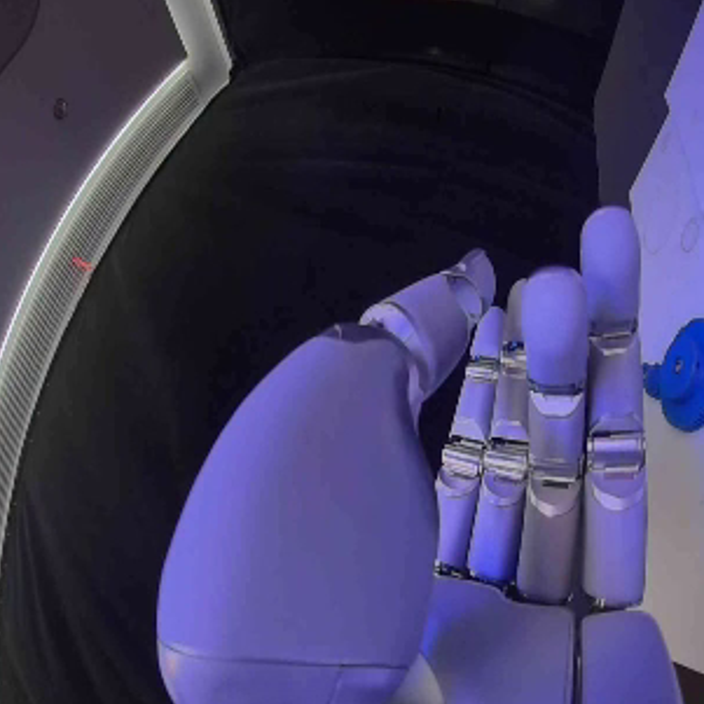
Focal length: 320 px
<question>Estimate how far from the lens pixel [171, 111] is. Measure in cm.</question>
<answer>131.6 cm</answer>
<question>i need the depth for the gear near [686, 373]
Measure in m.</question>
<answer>0.118 m</answer>
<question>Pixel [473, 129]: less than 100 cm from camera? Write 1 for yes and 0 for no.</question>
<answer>1</answer>
